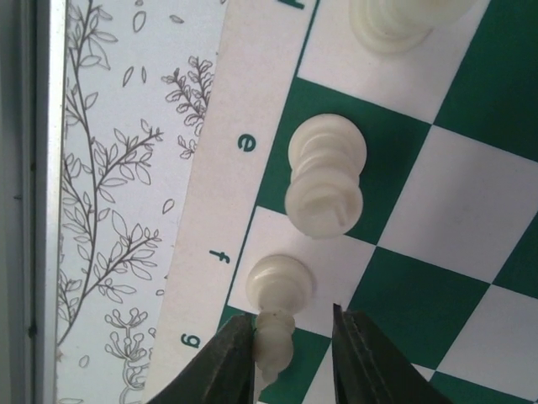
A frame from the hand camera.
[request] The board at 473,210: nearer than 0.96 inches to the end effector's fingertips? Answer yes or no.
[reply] no
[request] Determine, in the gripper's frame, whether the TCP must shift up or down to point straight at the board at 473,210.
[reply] up
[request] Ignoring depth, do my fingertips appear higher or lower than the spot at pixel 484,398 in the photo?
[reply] higher
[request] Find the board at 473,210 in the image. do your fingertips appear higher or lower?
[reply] lower
